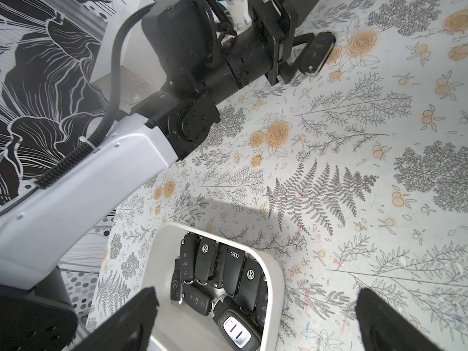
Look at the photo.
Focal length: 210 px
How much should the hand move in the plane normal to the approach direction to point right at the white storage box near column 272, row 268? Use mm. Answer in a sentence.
Move the gripper 20 mm right and 117 mm down.
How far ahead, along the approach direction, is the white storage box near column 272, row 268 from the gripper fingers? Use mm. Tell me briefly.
About 123 mm along the axis.
